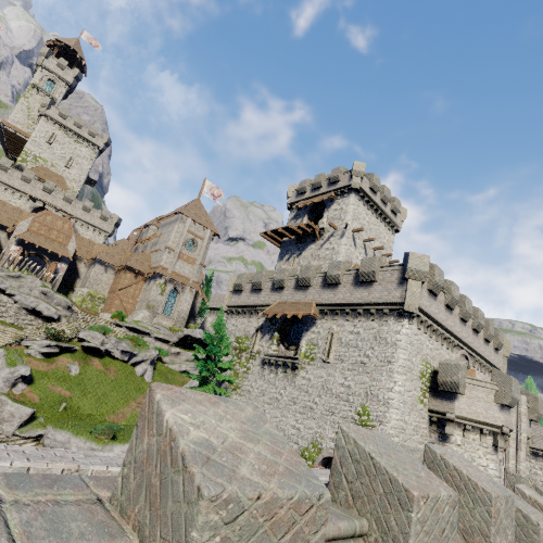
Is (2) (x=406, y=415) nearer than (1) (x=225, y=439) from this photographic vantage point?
No

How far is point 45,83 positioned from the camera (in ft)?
211

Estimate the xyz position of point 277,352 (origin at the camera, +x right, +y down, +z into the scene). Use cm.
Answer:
(54, 701, 2963)

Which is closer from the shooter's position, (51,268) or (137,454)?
(137,454)

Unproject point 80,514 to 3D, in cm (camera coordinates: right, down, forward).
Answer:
(-139, 178, 251)

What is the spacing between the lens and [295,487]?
2.72 m

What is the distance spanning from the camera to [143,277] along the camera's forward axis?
47198 millimetres

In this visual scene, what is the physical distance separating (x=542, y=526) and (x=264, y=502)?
31.3 feet

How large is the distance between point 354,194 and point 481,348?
776 inches

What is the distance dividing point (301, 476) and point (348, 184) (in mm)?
38697

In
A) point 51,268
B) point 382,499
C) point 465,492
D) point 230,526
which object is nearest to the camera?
point 230,526

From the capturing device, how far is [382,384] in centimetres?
2144

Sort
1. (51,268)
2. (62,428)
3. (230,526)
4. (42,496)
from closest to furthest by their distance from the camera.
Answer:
(230,526) < (42,496) < (62,428) < (51,268)

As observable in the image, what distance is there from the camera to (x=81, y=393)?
28149 millimetres

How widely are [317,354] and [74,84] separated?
235 ft

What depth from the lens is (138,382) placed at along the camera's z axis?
33485 millimetres

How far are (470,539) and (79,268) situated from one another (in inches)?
2008

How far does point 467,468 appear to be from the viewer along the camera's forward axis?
6458 millimetres

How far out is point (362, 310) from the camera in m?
24.5

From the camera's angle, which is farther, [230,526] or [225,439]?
[225,439]

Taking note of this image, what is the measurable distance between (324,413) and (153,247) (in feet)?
120

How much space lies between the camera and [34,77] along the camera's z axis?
6326cm

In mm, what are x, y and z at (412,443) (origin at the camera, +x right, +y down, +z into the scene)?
(8746, 10729, 21159)
